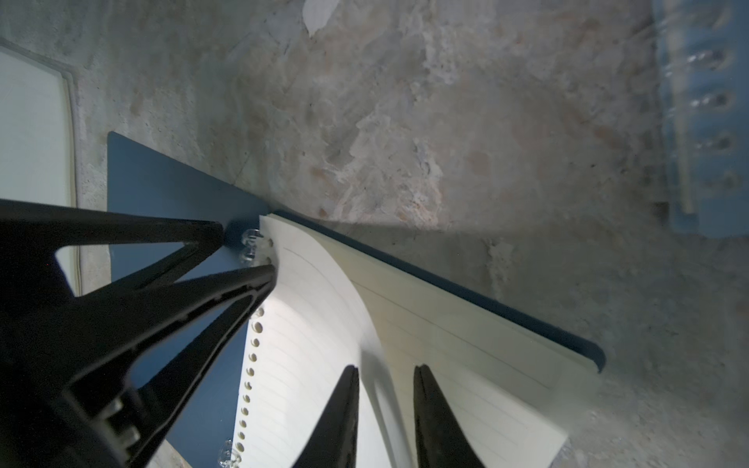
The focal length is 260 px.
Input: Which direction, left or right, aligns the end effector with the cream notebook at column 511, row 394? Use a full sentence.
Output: From the hand's current position, the cream notebook at column 511, row 394 is to the right.
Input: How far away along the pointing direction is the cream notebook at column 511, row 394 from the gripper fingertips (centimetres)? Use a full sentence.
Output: The cream notebook at column 511, row 394 lies ahead of the gripper tips, along the gripper axis, by 0.5 centimetres.
